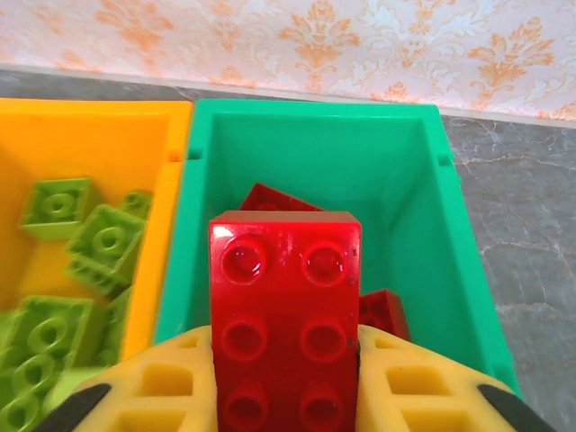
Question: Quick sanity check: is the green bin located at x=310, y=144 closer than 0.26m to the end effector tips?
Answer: yes

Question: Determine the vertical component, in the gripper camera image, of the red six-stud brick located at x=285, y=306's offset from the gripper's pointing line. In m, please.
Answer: 0.024m up

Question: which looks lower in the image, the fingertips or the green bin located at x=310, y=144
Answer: the fingertips

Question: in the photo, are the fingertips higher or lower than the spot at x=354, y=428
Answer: higher

